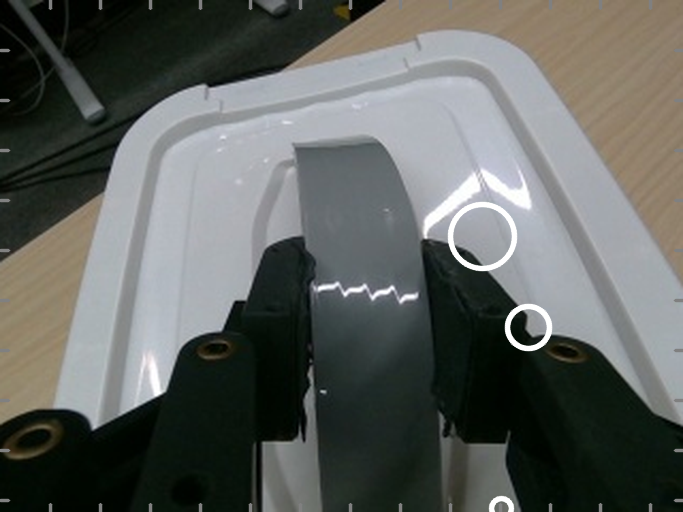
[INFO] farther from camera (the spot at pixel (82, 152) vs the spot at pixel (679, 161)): spot at pixel (82, 152)
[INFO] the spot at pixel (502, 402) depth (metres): 0.09
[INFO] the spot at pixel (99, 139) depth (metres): 1.44
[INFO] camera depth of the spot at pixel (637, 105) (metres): 0.33
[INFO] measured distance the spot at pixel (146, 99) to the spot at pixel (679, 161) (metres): 1.57
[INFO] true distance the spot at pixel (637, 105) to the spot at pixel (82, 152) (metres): 1.50
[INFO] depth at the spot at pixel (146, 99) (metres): 1.52
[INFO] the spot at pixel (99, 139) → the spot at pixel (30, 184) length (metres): 0.24
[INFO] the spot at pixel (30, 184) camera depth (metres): 1.37
